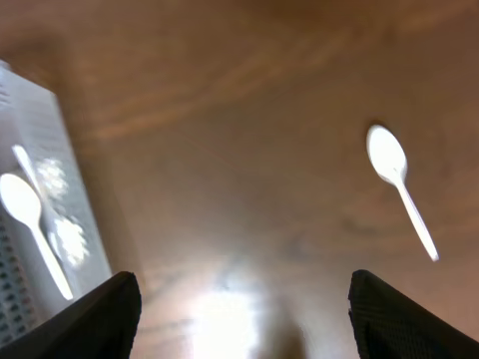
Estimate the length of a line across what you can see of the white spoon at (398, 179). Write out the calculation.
Physical span: about 17.8 cm
Edge pixels: (372, 126), (438, 259)
Span in the image = sqrt((438 - 372)^2 + (259 - 126)^2) = 148 px
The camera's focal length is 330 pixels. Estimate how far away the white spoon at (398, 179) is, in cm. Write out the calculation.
Depth = focal length * physical span / span in the image = 330 * 17.8 / 148 = 39.7 cm
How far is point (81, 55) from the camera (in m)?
0.397
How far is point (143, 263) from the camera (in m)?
0.405
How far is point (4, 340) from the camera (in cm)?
35.4
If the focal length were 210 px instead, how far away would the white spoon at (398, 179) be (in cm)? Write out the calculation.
Depth = focal length * physical span / span in the image = 210 * 17.8 / 148 = 25.3 cm
